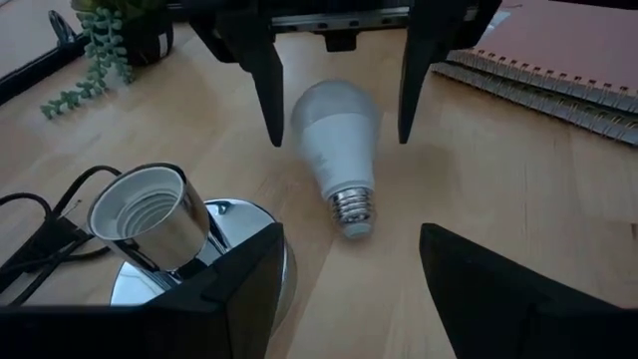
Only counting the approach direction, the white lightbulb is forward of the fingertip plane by 4 inches.
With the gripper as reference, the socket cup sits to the left.
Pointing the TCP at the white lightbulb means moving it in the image up.
